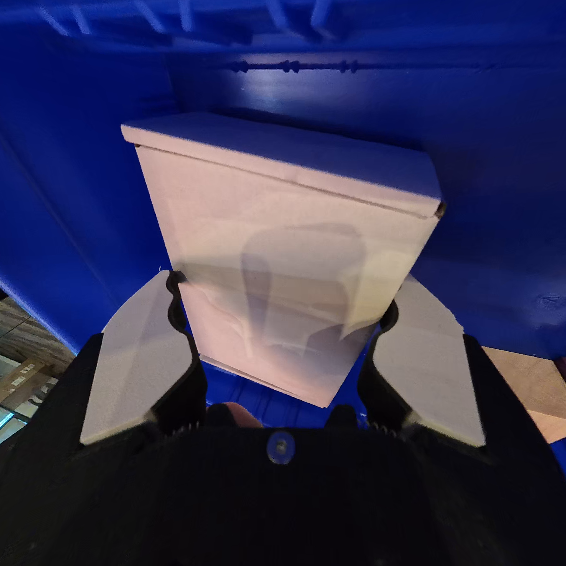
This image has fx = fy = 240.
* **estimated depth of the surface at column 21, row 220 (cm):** 8
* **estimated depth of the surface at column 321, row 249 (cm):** 9
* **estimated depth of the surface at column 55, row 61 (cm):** 8
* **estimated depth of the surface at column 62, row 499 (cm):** 5
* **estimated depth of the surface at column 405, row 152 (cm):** 10
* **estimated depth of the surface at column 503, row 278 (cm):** 13
